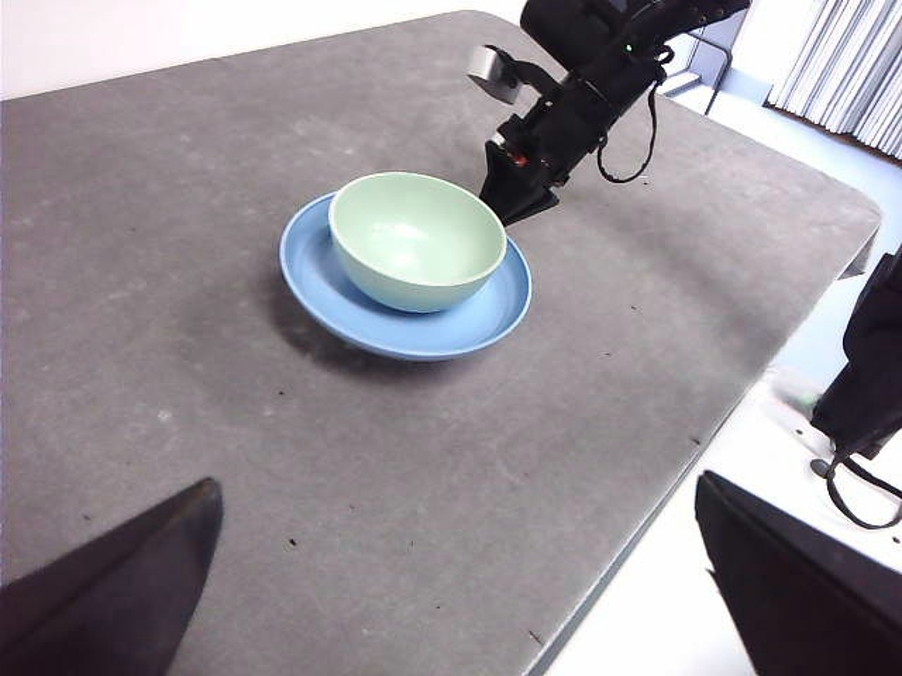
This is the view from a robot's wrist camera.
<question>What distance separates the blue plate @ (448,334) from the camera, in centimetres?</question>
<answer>~52.2 centimetres</answer>
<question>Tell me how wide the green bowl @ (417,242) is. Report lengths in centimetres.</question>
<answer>~13.8 centimetres</answer>
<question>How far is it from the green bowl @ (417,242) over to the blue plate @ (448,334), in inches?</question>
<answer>~3.7 inches</answer>
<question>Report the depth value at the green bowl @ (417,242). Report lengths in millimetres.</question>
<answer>~562 millimetres</answer>
